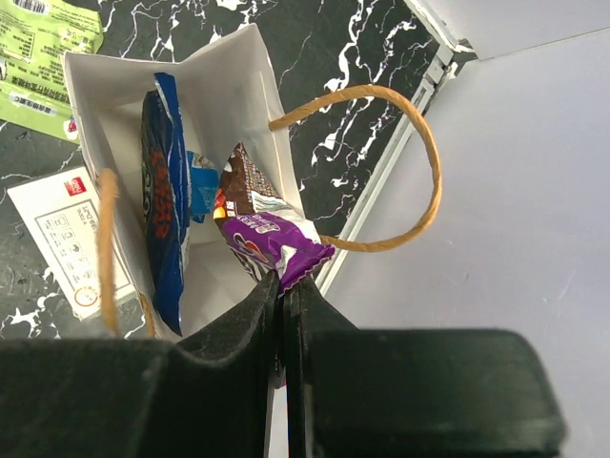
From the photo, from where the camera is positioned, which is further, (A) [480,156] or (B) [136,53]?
(A) [480,156]

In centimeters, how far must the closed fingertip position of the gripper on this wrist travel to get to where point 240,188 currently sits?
4.1

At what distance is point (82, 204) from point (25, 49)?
0.118 meters

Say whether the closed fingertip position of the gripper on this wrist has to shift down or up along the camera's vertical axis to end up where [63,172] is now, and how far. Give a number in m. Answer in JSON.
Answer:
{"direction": "up", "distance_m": 0.064}

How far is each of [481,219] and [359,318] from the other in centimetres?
17.4

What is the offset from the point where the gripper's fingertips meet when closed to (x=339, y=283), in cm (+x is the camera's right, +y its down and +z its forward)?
(5.3, 5.0, 34.3)

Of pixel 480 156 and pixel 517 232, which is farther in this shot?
pixel 480 156

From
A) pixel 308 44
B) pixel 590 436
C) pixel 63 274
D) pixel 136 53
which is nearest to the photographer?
pixel 590 436

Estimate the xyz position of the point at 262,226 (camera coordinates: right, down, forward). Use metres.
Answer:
(-0.017, -0.002, 0.149)

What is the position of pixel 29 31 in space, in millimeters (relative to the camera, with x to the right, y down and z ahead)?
(-205, -148, 275)

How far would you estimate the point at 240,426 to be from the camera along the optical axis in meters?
0.053

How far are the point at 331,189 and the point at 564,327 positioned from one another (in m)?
0.264

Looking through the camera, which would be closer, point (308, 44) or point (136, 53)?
point (136, 53)

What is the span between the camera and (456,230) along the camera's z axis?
0.392 m

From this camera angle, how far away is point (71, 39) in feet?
0.955

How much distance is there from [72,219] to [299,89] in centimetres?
25.4

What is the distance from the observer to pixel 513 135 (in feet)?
1.324

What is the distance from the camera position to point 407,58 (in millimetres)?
463

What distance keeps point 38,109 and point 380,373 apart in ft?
1.173

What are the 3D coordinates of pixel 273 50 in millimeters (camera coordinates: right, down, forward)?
(-33, -187, 382)

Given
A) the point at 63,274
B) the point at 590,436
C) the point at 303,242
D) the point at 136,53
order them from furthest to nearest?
1. the point at 136,53
2. the point at 63,274
3. the point at 590,436
4. the point at 303,242

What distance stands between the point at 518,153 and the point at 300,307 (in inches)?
14.80

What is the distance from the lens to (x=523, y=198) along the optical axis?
350mm

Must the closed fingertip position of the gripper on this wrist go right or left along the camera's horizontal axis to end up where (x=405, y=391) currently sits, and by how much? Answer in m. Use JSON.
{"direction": "right", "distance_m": 0.016}

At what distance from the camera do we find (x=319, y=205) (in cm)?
43.9

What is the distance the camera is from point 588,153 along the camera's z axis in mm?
326

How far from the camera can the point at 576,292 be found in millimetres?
276
